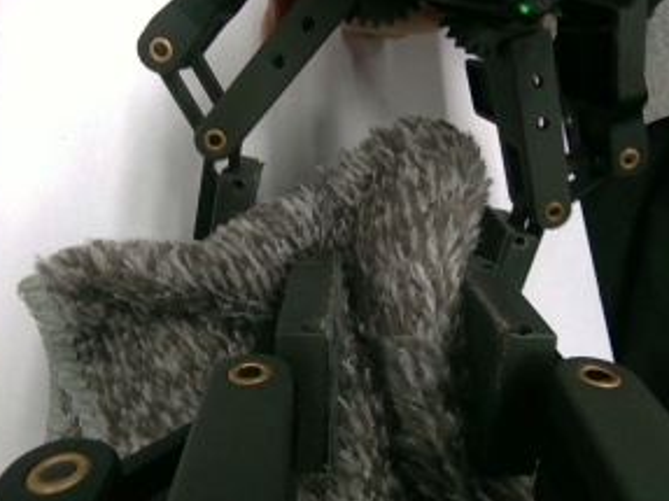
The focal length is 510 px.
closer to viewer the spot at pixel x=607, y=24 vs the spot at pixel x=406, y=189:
The spot at pixel x=406, y=189
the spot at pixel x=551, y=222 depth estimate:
12.7 cm
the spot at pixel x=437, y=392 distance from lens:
7.7 cm
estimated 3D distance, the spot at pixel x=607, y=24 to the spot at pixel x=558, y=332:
10.0 cm
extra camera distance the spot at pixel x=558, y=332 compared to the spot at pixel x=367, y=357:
8.6 cm
